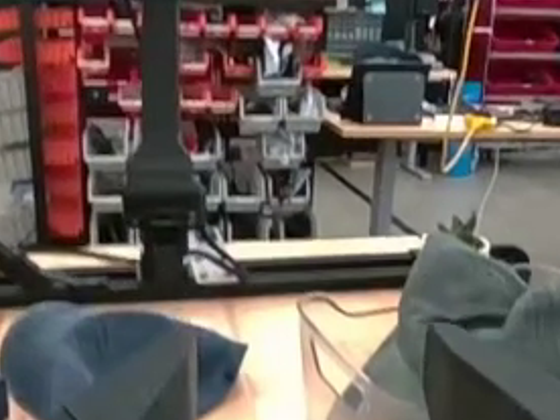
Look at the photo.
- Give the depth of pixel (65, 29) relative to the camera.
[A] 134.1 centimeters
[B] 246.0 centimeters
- B
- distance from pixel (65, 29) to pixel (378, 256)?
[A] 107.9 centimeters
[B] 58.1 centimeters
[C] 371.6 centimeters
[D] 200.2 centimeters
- D
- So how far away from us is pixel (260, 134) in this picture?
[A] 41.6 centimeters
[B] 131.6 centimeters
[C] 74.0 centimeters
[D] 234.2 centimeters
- D
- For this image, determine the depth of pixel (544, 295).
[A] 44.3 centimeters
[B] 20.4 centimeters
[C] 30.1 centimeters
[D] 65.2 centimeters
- A
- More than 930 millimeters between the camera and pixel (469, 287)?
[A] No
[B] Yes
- A
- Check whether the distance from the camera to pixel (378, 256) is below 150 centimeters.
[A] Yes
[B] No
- A
